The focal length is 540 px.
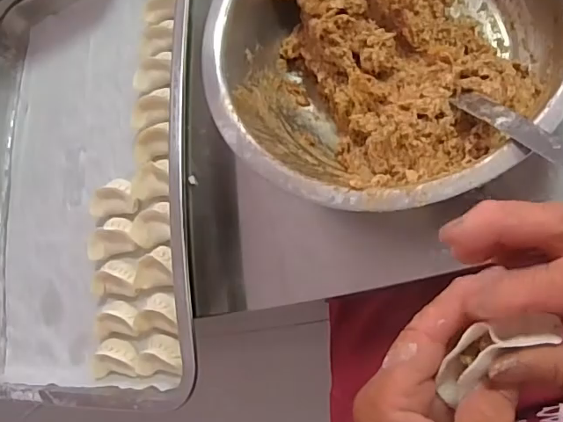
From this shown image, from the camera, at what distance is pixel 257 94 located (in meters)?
0.401

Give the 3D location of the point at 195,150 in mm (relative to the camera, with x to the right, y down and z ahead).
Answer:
(-78, -53, 480)

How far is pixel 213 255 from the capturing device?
0.477 m

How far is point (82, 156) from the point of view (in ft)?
1.778

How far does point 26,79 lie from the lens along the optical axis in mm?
621

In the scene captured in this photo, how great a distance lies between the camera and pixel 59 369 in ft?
1.666

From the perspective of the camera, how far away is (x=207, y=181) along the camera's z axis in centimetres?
47.9

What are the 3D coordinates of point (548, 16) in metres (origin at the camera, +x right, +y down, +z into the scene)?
(0.190, -0.141, 0.339)

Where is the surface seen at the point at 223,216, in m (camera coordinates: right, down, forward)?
(-0.052, 0.005, 0.486)

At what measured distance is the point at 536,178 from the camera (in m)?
0.355

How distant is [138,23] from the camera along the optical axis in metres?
0.544

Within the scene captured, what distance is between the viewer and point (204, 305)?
468 millimetres
